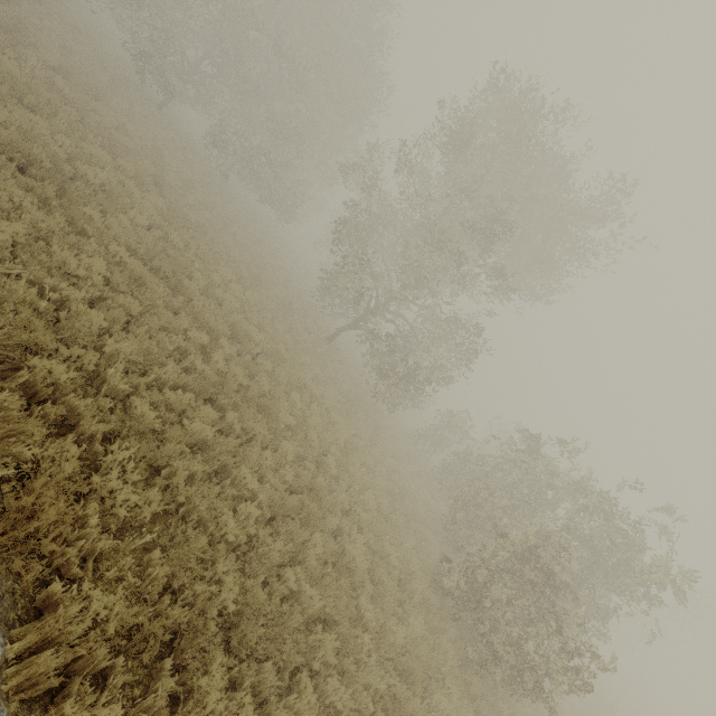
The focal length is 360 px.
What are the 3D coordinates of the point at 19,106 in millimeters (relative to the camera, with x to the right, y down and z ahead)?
(-8737, -6484, 9242)

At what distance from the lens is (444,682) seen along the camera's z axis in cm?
830

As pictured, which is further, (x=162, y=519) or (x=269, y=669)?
(x=162, y=519)

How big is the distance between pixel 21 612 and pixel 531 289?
21.2 metres

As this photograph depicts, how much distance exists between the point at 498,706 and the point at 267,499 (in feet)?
27.9

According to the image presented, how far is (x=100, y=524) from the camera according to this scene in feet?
12.9

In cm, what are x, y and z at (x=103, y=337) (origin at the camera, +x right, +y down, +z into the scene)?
(-438, -36, 616)

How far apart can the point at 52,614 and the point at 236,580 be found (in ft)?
6.80

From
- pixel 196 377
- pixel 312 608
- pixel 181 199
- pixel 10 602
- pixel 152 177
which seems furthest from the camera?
pixel 181 199

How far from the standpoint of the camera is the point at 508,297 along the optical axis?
50.1ft

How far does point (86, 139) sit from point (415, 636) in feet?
54.0

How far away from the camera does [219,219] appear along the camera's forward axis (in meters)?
19.0

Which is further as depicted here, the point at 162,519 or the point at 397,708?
the point at 397,708

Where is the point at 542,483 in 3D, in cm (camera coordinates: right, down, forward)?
(773, 529, 1504)

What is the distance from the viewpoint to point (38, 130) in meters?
8.25

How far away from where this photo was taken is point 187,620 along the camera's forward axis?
13.1ft

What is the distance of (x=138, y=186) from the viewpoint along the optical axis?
12477 millimetres

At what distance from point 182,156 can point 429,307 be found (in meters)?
18.4

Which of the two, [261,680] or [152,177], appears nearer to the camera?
[261,680]

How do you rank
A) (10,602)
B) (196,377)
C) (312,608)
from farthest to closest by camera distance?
(196,377) > (312,608) > (10,602)

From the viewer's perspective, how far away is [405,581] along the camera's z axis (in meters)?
9.88

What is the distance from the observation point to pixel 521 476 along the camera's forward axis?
52.2 ft

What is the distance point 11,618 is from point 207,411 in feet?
13.5
